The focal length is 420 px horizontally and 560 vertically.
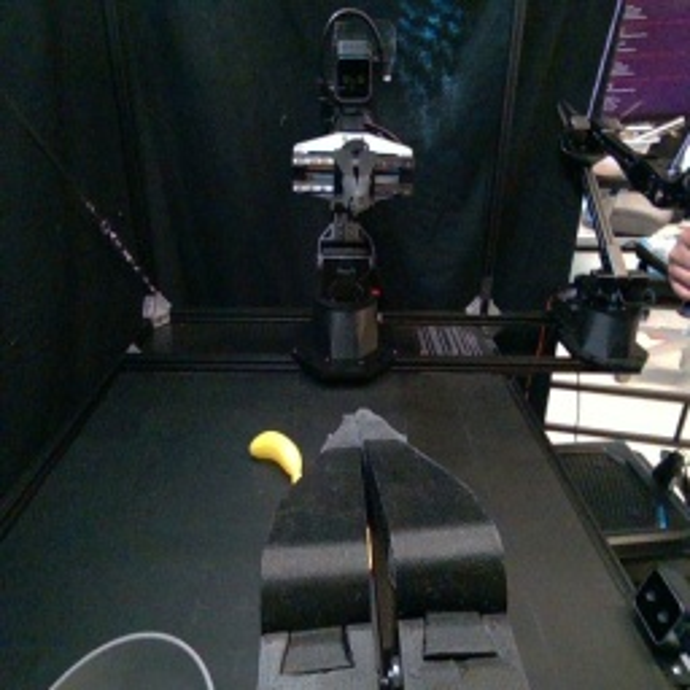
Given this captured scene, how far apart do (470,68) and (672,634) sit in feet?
2.727

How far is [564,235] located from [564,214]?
0.039 meters

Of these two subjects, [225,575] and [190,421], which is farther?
[190,421]

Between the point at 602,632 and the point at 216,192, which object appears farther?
the point at 216,192

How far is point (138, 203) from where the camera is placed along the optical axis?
3.117 feet

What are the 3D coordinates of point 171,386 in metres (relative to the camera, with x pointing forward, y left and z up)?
(0.806, 0.333, -0.060)

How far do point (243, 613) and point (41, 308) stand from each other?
50.8 cm

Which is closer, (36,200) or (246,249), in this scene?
(36,200)

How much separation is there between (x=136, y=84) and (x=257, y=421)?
0.637 m

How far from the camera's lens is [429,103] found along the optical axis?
93.0cm

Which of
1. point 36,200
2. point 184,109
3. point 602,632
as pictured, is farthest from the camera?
point 184,109

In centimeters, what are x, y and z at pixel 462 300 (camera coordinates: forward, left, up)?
(106.4, -29.6, 8.4)

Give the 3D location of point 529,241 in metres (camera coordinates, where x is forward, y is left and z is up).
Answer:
(1.030, -0.453, 0.190)

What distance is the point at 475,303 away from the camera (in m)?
1.061

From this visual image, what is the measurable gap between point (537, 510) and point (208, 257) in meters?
0.836

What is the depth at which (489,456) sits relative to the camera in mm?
638

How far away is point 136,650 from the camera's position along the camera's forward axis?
31.6 cm

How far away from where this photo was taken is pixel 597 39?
90.1 centimetres

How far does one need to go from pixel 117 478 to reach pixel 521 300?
0.939 metres

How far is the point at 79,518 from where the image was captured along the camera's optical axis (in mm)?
557

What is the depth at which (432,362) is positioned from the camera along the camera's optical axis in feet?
2.718

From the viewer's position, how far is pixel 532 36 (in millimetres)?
891

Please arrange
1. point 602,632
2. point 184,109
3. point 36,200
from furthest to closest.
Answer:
point 184,109 > point 36,200 > point 602,632
